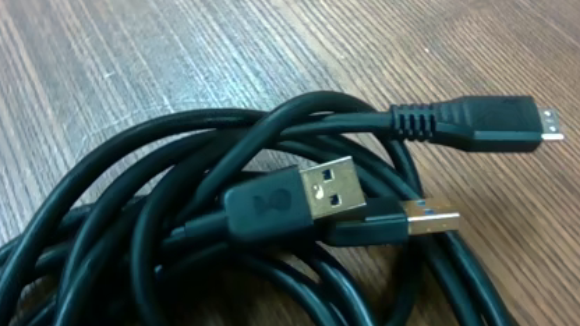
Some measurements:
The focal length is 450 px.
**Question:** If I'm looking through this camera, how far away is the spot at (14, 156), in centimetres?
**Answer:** 13.6 centimetres.

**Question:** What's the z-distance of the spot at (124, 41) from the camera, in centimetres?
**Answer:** 16.6 centimetres.

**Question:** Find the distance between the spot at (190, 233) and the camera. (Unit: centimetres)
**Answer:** 10.0 centimetres.

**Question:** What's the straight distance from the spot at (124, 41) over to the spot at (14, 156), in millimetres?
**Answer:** 57 millimetres.

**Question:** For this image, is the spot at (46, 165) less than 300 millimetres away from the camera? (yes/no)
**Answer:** Yes.

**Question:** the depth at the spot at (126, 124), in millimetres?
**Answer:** 145 millimetres.

